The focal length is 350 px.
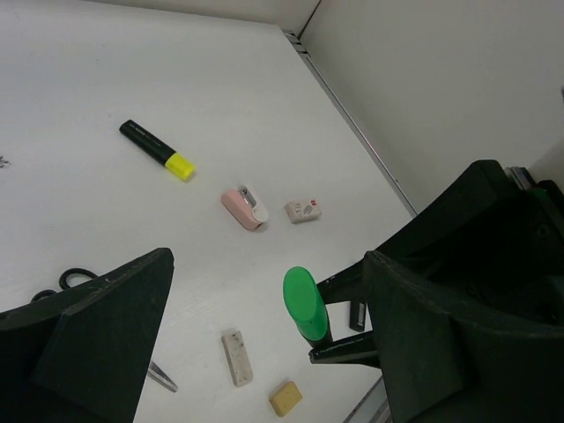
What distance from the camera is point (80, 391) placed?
0.268ft

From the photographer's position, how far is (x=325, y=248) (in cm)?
53.5

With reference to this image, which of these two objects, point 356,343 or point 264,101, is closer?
point 356,343

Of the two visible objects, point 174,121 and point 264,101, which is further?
point 264,101

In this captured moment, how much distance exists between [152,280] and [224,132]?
441 millimetres

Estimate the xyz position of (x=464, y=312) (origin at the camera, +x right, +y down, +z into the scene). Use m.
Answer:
(0.043, 0.022, 0.080)

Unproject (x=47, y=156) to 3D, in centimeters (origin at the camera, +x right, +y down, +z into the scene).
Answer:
(-25.5, -6.7, 37.6)

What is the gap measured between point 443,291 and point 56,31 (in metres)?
0.572

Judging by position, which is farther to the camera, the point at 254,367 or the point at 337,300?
the point at 254,367

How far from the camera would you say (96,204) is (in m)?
0.380

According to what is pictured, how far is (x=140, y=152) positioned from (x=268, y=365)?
307 mm

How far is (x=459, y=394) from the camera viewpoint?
70 millimetres

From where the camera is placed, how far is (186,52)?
581 millimetres

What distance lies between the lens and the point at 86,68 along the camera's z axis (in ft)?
1.504

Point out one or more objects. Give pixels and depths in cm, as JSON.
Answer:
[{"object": "yellow highlighter", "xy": [159, 150], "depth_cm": 44.1}, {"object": "white eraser", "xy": [301, 212], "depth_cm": 52.3}, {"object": "pink-white correction tape", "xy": [244, 209], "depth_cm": 45.7}]

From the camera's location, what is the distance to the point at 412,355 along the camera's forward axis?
9.3cm

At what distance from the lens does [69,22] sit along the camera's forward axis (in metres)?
0.479

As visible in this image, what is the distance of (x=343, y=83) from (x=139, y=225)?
65.3cm
